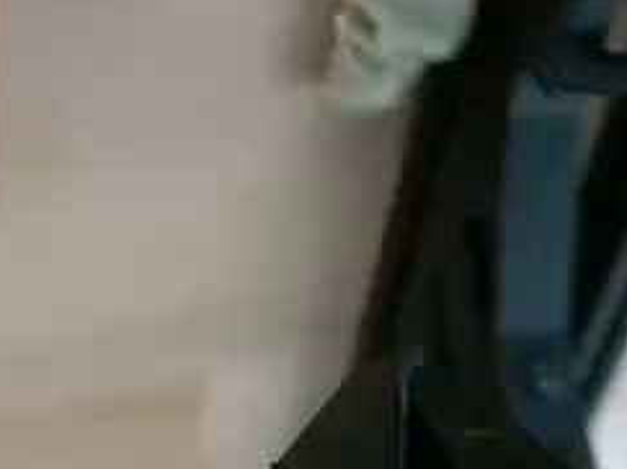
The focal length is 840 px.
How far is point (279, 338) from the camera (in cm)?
19.3
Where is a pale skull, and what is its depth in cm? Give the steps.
Location: (403, 19)
Endpoints: (339, 8), (458, 52)
Apparent span = √((458 - 339)² + (52 - 8)²) = 127 px
True span ≈ 2.3 cm
Distance = focal length × true span / apparent span = 840 × 2.3 / 127 = 15.2 cm
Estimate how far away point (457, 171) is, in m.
0.164
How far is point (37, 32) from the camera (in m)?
0.135
